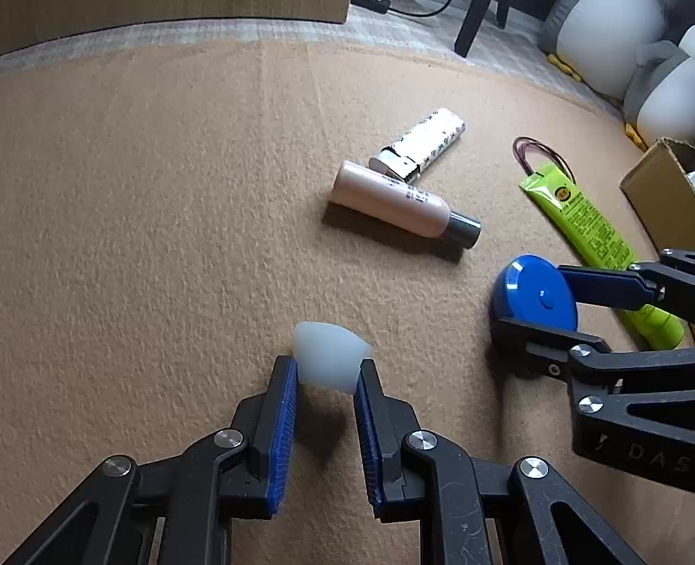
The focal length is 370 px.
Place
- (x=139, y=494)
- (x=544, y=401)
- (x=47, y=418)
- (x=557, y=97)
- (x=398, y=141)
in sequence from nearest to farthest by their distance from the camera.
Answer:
(x=139, y=494)
(x=47, y=418)
(x=544, y=401)
(x=398, y=141)
(x=557, y=97)

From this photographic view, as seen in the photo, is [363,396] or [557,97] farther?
[557,97]

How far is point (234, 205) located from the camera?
0.521 feet

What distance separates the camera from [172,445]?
0.362 ft

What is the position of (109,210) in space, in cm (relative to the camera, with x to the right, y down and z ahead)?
(-10.9, -3.2, 14.2)

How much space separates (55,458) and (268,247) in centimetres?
12.5

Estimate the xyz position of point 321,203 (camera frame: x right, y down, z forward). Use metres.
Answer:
(-0.012, -0.037, 0.170)

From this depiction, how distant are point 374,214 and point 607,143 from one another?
31.6 cm

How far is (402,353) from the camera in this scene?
14.7 cm

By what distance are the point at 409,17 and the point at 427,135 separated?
230mm

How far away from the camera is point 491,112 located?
9.78 inches

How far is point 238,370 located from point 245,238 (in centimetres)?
5.7

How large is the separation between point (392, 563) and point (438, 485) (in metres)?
0.078

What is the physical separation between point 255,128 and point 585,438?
0.201 m

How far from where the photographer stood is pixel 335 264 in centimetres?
15.7

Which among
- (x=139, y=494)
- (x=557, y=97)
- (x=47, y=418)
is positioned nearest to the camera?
(x=139, y=494)

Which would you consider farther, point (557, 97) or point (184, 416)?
point (557, 97)

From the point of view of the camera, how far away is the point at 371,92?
221mm

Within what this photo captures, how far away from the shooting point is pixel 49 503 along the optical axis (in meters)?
0.084

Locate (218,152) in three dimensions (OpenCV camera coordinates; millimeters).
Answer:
(-64, -65, 170)

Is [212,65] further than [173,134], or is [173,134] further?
[212,65]

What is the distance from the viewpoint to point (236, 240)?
15.1 cm

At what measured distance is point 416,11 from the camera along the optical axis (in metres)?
0.320
